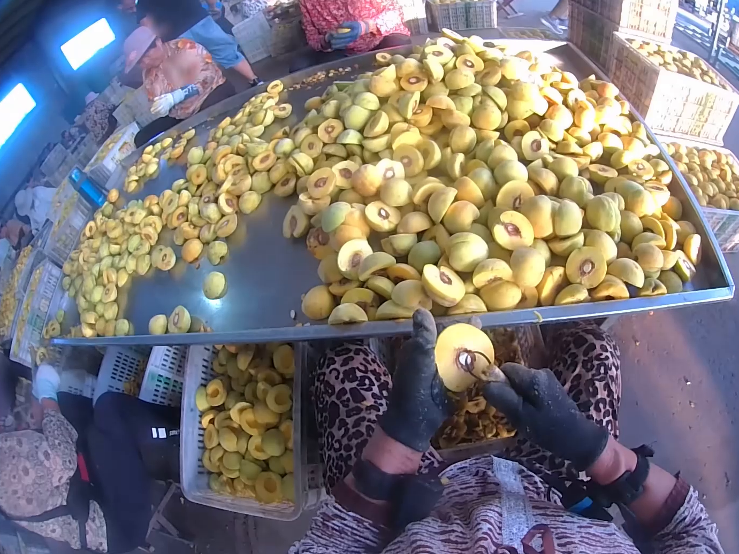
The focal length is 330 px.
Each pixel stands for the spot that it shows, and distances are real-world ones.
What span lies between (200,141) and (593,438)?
4.959 feet

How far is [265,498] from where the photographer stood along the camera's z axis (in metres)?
0.60

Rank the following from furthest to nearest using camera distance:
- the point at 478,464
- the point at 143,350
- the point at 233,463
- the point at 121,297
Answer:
the point at 143,350 > the point at 121,297 > the point at 233,463 > the point at 478,464

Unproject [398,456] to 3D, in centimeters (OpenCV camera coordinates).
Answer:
(2.7, 18.5, 30.3)

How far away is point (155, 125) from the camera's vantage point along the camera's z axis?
4.956ft

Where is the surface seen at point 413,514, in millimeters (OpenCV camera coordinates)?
(40, 250, 279)

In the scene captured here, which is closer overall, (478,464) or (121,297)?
(478,464)

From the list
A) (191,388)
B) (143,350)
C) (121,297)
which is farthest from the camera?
(143,350)

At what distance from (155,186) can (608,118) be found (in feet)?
5.20

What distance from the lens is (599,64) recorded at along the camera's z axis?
0.91m

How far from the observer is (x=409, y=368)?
0.32 metres

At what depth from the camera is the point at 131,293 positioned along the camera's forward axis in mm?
818

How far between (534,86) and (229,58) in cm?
203.1

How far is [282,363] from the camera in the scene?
731mm

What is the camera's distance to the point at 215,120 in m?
1.18

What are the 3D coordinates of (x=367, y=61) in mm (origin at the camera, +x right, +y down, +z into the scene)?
(-30, -792, 1018)

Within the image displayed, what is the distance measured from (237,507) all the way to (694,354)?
1.31m

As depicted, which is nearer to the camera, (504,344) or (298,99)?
(504,344)

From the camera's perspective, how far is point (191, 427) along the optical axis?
26.76 inches

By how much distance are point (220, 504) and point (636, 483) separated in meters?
0.76

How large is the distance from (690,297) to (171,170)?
164.4 cm

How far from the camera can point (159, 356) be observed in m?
0.83

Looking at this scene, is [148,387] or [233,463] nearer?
[233,463]
